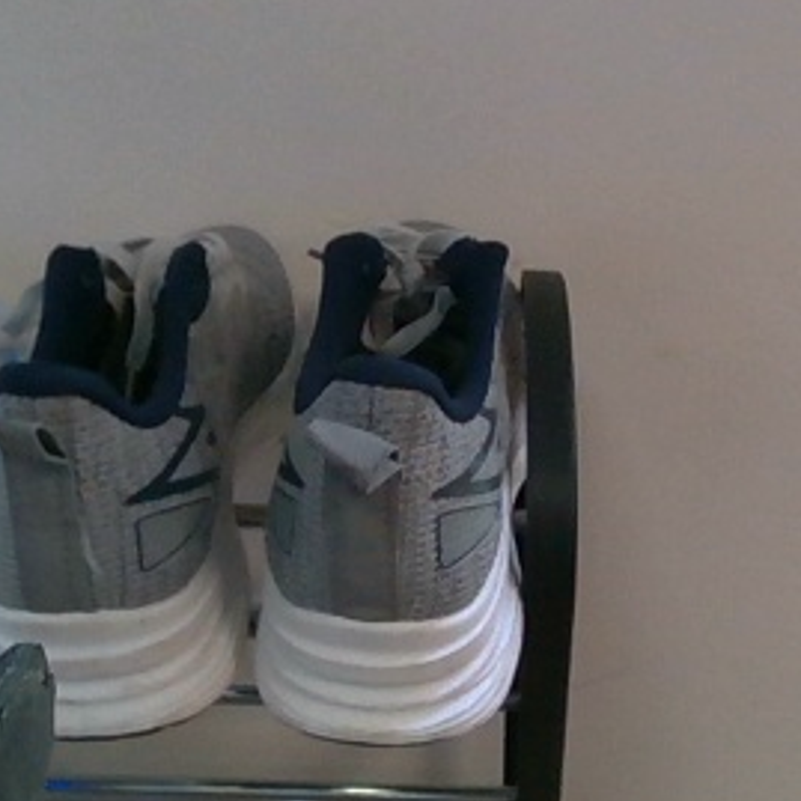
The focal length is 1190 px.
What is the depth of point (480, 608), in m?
0.351
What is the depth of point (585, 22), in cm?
49.6
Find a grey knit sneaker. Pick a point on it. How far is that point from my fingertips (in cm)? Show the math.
Where the fingertips would meet: at (543, 689), depth: about 10.0 cm
Grey knit sneaker: at (108, 534), depth: about 35.7 cm
Ahead = object depth - fingertip depth = 35.7 - 10.0 = 25.7 cm
Right of the fingertips: about -11.1 cm
Down from the fingertips: about 1.1 cm
Distance = sqrt(ahead^2 + right^2 + down^2) = sqrt(25.7^2 + (-11.1)^2 + 1.1^2) = 28.0 cm
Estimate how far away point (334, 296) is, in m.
0.360
